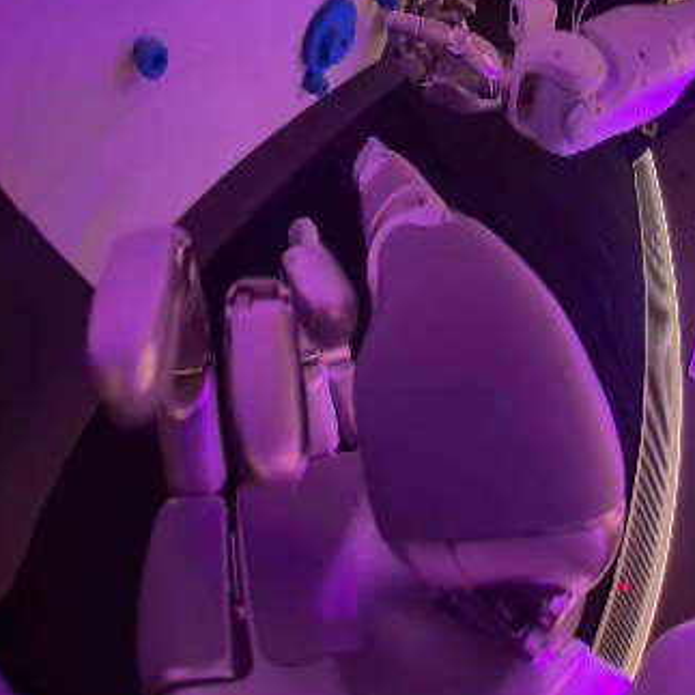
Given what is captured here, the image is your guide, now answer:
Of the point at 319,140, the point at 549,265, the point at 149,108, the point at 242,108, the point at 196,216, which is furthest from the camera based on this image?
the point at 549,265

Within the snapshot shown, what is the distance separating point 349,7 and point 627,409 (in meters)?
1.529

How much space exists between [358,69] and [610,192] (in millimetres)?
1836

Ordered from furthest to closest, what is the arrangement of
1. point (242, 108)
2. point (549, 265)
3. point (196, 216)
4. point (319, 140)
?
point (549, 265) → point (319, 140) → point (196, 216) → point (242, 108)

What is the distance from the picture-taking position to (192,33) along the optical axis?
0.103 metres

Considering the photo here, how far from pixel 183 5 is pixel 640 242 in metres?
2.212

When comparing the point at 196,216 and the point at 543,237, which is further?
the point at 543,237

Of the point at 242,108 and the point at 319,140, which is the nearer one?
the point at 242,108

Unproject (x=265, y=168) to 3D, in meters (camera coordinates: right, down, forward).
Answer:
(-0.099, -0.160, 0.300)

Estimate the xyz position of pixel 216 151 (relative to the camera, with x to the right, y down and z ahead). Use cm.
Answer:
(-10.9, -11.9, 19.7)

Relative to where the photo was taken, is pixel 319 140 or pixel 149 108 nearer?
pixel 149 108

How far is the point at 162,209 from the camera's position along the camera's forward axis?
18.5cm

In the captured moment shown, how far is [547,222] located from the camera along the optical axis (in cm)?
96.7

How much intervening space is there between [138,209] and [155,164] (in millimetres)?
29

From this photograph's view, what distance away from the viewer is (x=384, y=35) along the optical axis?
10.71 inches

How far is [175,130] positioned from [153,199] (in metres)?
0.045

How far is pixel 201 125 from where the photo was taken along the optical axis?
163 millimetres

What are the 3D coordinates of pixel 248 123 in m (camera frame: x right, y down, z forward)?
(-0.089, -0.147, 0.207)

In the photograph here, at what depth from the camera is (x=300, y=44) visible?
0.179 meters

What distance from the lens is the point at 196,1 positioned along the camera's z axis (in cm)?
8.9

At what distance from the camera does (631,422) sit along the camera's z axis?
35.72 inches

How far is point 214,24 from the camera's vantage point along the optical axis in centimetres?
10.9

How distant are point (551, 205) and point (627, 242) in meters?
0.720
